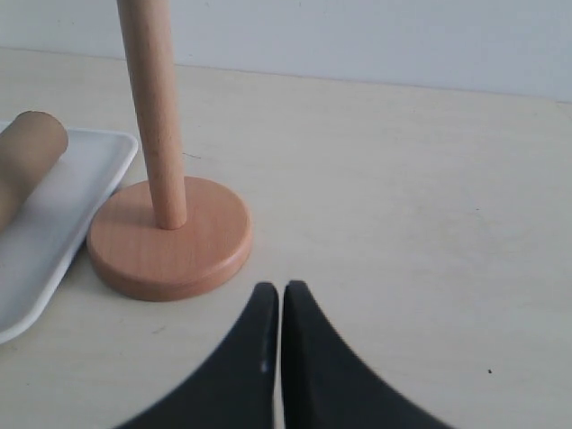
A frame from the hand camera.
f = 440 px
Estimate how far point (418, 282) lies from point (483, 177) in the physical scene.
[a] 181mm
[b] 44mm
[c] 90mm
[a] 181mm
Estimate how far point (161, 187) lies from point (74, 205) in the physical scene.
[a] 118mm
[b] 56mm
[a] 118mm
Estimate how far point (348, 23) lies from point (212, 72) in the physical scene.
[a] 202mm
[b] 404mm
[a] 202mm
